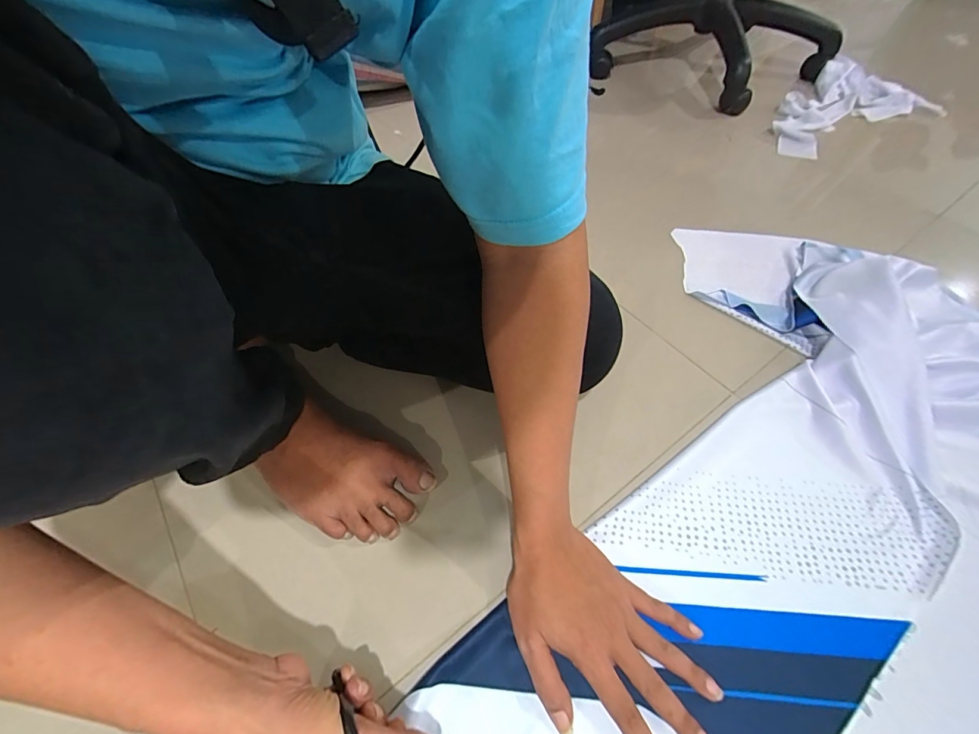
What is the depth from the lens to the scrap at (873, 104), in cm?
87.4
